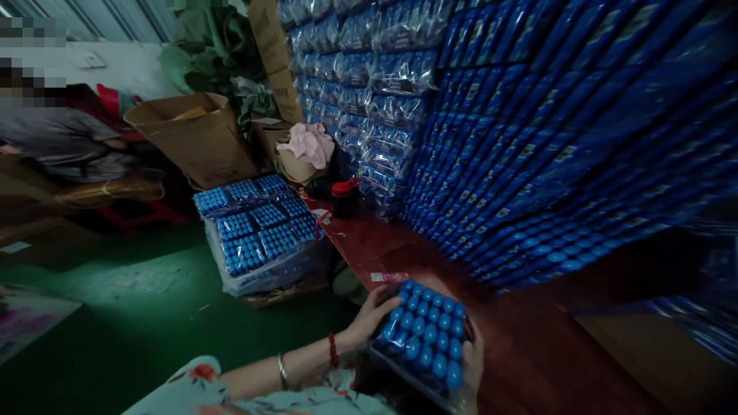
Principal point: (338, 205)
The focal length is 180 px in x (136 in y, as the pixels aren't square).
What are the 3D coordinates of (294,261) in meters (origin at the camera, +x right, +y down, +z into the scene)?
(-0.175, 0.293, 0.721)

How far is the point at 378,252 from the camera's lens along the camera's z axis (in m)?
0.52

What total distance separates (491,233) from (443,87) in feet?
1.21

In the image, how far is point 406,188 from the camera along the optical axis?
52.8 cm

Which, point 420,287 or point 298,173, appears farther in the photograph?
point 298,173

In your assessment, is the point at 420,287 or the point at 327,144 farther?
the point at 327,144

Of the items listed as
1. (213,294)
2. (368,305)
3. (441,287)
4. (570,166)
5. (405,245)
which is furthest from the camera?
(213,294)

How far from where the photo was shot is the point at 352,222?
0.61m

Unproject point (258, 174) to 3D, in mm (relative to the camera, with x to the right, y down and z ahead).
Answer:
(-443, -234, 1003)

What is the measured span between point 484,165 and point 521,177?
0.06 metres

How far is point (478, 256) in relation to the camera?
41.7 cm

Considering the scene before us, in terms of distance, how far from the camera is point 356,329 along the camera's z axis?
1.005 ft

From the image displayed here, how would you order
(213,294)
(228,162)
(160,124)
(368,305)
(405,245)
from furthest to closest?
(213,294) → (228,162) → (160,124) → (405,245) → (368,305)

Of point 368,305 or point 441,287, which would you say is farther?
point 441,287

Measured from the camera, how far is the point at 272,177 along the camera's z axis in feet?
3.08

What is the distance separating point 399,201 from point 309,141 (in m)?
0.38

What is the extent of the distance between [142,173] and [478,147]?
5.603 ft

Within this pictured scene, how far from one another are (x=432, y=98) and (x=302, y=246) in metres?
0.66

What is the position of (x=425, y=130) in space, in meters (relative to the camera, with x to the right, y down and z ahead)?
(0.180, -0.206, 0.374)

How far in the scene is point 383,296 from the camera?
41.3 centimetres

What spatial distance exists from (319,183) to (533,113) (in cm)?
52.7

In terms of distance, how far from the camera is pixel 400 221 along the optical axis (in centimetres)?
60.5

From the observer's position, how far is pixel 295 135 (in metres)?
0.61
